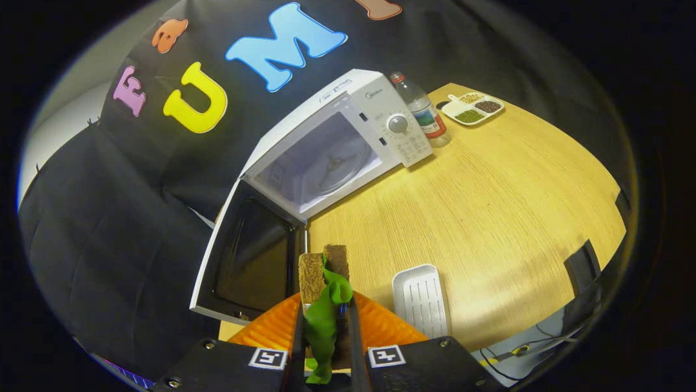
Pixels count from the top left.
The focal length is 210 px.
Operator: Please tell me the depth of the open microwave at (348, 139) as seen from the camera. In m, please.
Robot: Close to 0.650 m.
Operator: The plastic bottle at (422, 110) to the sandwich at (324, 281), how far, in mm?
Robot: Approximately 423 mm.
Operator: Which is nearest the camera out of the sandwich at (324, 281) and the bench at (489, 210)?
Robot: Pretty sure it's the sandwich.
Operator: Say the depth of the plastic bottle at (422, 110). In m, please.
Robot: About 0.395 m.
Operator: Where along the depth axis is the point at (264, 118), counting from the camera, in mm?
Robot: 717 mm.
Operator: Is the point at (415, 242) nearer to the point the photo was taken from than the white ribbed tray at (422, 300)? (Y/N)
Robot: N
